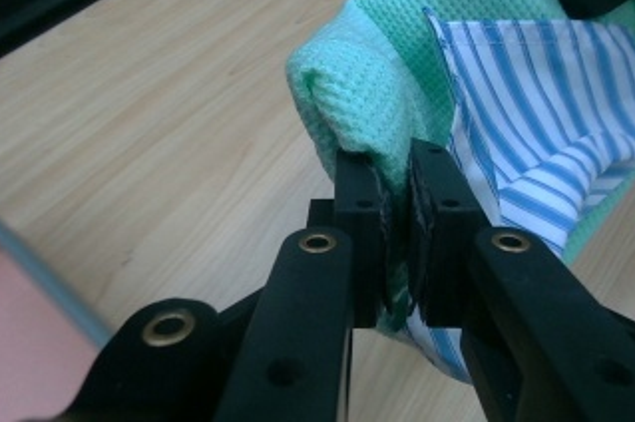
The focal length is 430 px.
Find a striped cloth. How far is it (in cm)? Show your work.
Position in the image: (556, 132)
Opposite edges: (537, 21), (571, 227)
Apparent size = sqrt((571 - 537)^2 + (227 - 21)^2) = 209 px
Physical size ≈ 6.1 cm
Depth = focal length * physical size / apparent size = 430 * 6.1 / 209 = 12.6 cm
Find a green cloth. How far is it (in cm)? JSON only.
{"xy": [369, 84], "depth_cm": 9.8}
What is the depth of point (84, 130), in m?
0.31
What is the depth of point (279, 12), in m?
0.37
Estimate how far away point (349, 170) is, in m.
0.09
